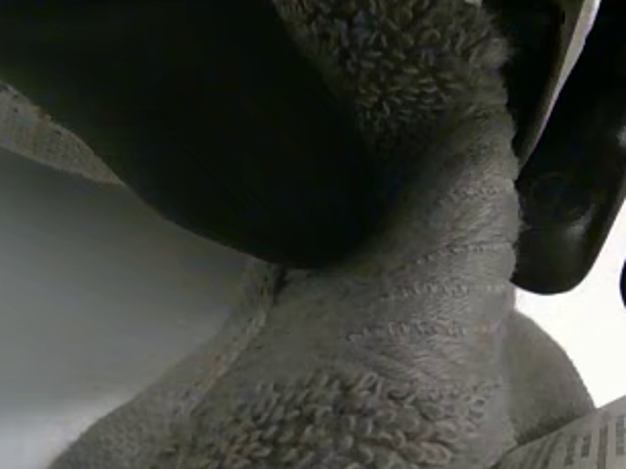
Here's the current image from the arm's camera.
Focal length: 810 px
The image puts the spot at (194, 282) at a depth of 17.5 cm.
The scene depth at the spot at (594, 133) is 13.0 cm.
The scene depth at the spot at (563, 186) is 12.8 cm.
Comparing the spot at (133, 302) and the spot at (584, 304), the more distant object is the spot at (584, 304).
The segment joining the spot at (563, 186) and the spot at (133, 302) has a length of 8.6 cm.
